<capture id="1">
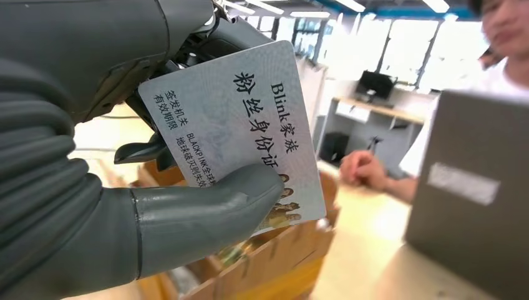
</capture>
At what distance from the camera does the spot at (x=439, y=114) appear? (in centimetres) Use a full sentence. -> The depth of the spot at (x=439, y=114) is 29.9 cm.
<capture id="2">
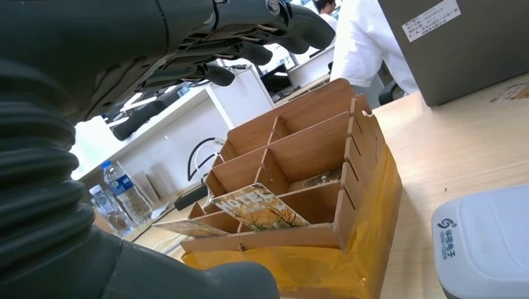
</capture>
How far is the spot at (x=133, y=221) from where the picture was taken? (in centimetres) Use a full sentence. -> Measured from the camera, the spot at (x=133, y=221) is 85.0 cm away.
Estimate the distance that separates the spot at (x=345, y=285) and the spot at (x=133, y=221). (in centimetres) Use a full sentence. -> In the real scene, the spot at (x=345, y=285) and the spot at (x=133, y=221) are separated by 83.5 cm, point to point.
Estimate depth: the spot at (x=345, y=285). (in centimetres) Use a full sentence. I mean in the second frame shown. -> By my estimate, the spot at (x=345, y=285) is 17.6 cm from the camera.
